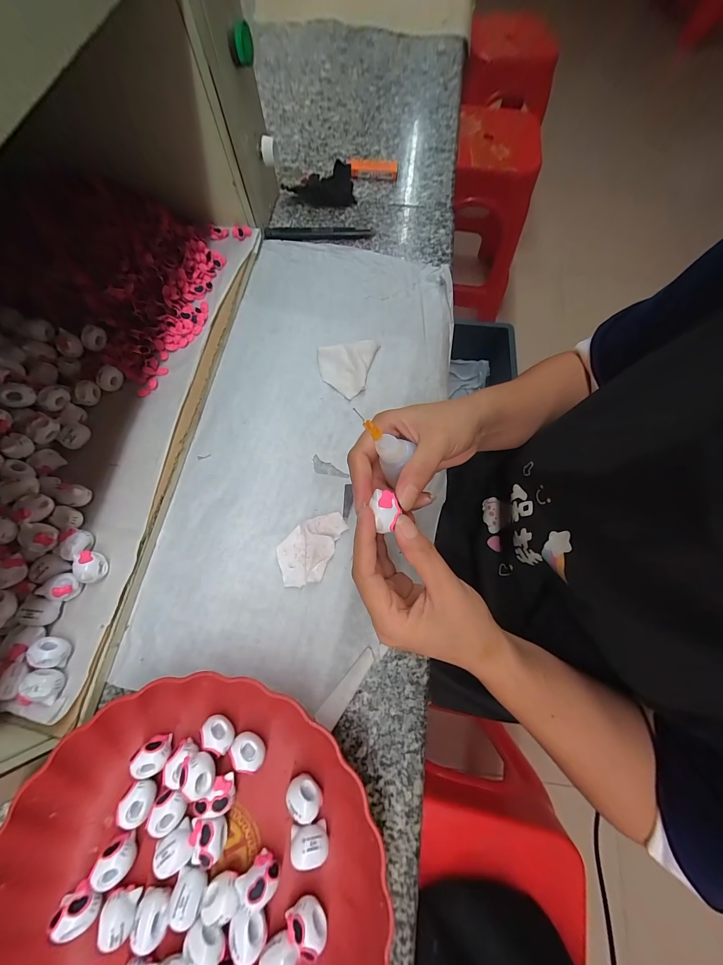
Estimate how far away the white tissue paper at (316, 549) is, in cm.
29.2
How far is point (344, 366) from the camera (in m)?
0.36
